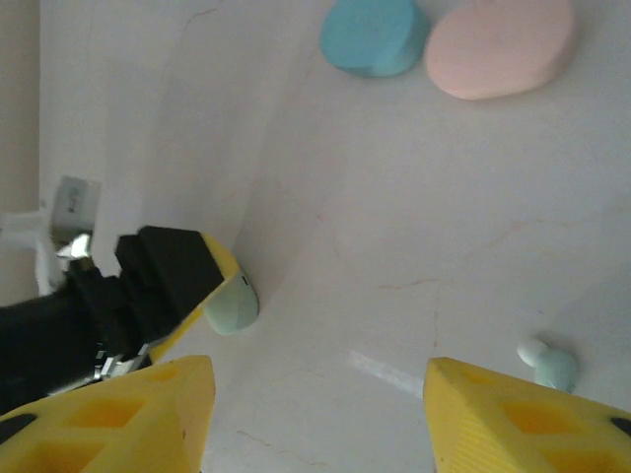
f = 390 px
jaw tips to the blue oval case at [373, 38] forward along the approach axis	15.5 cm
finger alignment to the blue oval case	Right by 2.8 cm, up by 7.5 cm
